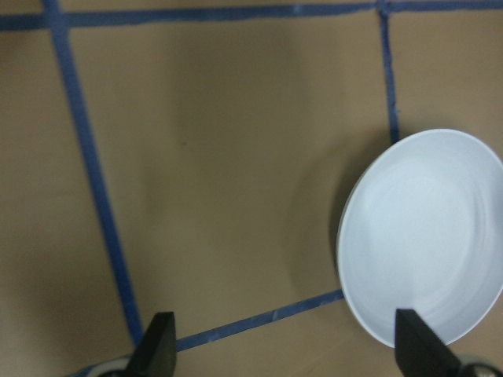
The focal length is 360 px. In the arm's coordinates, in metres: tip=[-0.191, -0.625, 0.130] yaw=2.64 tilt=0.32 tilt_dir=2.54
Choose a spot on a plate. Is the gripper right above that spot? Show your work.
Plate: at (420, 237)
Spot straight below the gripper: (217, 242)
Gap right in the image ≈ 0.195 m
Gap up in the image ≈ -0.014 m
Image right, in the arm's axes = (cos(yaw), sin(yaw)) = (cos(2.64), sin(2.64)) = (-0.877, 0.481)
Image up, in the arm's axes = (-sin(yaw), cos(yaw)) = (-0.481, -0.877)
Move = gap right × image right + gap up × image up = 0.195 × (-0.877, 0.481) + (-0.014) × (-0.481, -0.877) = (-0.164, 0.106) m
New position = tip + move = (-0.191, -0.625) + (-0.164, 0.106) = (-0.355, -0.519) m
Length of the move = √((-0.164)² + 0.106²) = 0.195 m
Lined up (within 0.02 m)? 0.195 ≥ 0.02, so no
